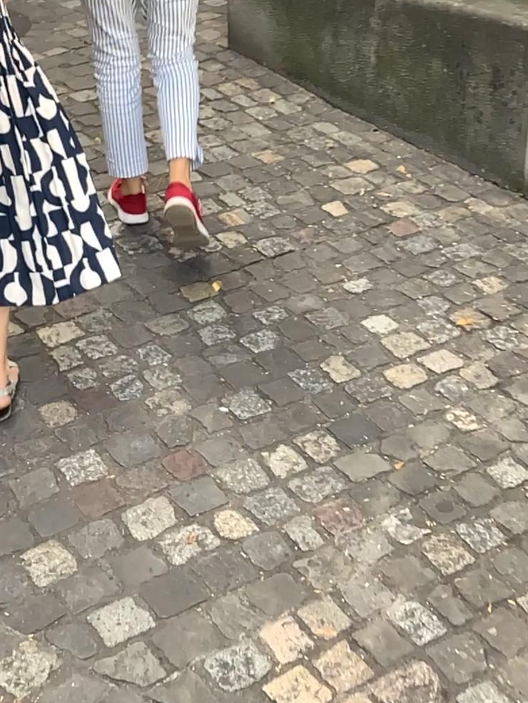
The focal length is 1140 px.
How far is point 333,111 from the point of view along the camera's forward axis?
4.04 metres

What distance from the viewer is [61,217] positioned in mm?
2339

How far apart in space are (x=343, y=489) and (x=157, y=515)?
382mm

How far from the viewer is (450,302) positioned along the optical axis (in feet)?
9.78

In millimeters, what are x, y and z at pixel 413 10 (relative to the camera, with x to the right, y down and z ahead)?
(501, -1143, 3707)

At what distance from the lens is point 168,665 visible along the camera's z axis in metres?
1.94

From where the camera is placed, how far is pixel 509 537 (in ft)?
7.32

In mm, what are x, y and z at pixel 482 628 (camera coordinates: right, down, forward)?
(381, 479, 2035)

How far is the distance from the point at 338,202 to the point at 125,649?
1.83 meters

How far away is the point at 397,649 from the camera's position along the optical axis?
1986mm

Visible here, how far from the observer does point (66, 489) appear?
7.56ft

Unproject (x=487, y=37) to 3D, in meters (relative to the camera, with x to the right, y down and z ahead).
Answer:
(0.70, -0.99, 3.47)

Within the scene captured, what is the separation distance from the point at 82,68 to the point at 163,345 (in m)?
2.08

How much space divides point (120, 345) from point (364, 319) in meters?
0.63

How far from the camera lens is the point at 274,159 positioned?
3.69 m

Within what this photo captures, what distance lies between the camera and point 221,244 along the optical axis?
3.21 m
